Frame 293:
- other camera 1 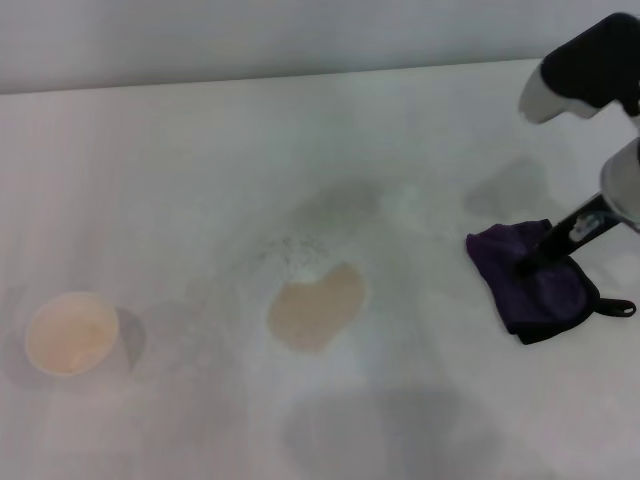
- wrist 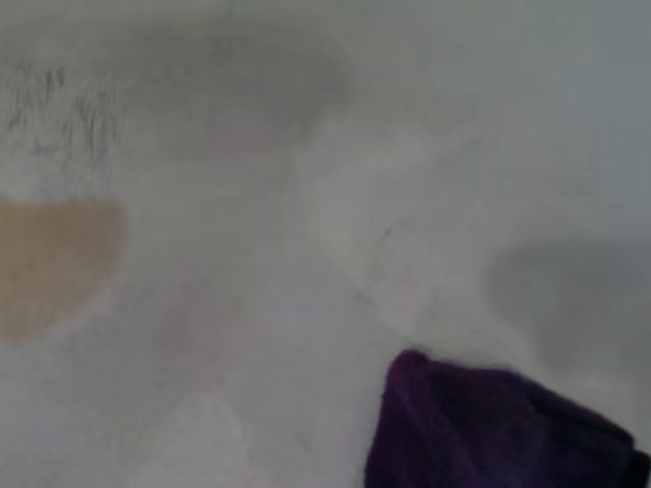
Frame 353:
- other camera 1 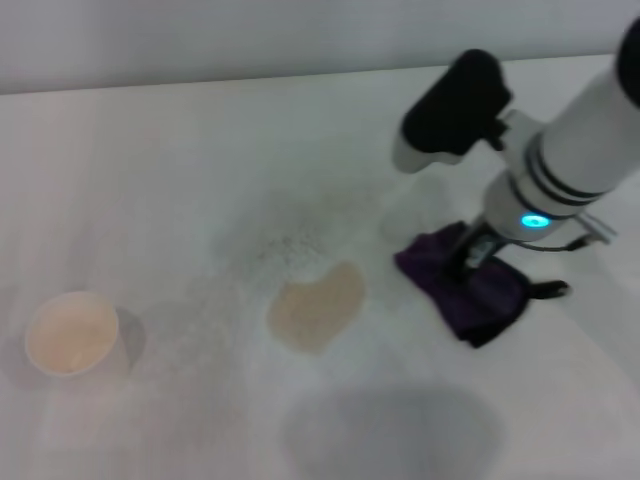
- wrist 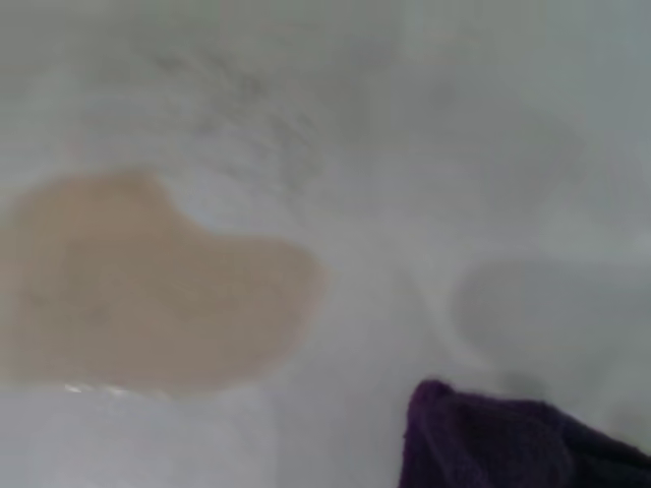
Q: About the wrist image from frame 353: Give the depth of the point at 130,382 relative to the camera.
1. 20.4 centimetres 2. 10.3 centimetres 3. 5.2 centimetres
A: 1
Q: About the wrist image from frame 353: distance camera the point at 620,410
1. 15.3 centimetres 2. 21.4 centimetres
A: 2
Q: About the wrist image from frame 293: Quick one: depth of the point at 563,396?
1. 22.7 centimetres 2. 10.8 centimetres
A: 1
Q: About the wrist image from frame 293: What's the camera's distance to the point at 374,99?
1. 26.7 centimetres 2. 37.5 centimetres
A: 1
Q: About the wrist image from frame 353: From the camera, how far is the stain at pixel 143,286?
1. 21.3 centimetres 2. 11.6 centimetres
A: 1
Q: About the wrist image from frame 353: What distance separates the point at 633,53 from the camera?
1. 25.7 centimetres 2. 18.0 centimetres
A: 1
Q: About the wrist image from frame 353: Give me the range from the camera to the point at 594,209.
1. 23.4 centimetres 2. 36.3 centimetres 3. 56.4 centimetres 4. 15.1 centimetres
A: 1
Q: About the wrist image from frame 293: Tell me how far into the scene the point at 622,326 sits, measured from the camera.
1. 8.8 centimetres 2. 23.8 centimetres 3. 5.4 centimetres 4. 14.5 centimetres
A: 2
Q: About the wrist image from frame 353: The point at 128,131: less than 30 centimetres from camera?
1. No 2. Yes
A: 2
